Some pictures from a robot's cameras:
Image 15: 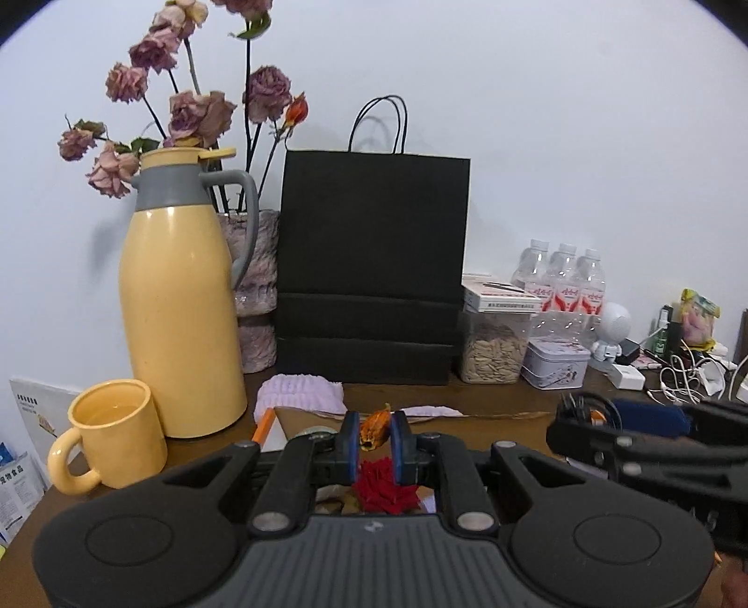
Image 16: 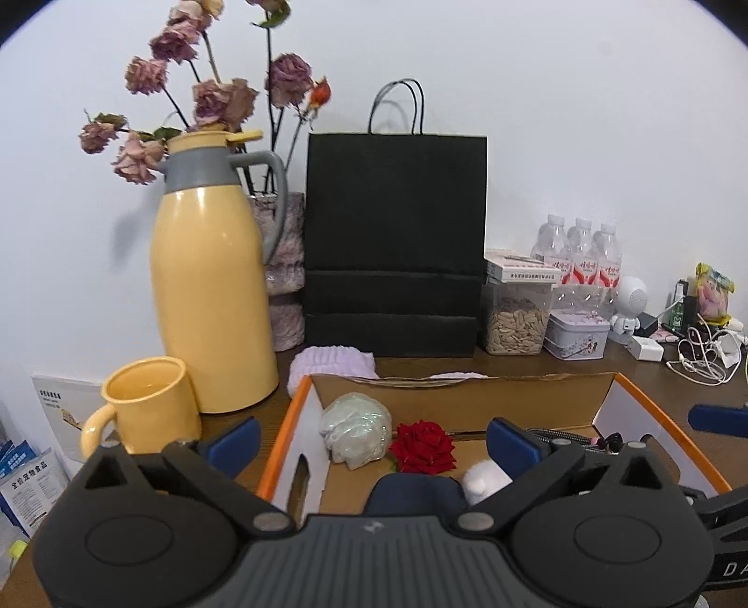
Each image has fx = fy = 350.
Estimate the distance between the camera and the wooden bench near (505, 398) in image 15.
~0.478 m
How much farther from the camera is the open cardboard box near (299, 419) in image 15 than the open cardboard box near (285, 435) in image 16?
0.070 m
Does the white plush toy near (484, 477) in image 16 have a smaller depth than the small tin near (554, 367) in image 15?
yes
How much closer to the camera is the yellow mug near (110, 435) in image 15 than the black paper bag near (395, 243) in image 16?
0.236 m
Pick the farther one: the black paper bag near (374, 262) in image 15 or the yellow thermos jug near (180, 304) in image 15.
the black paper bag
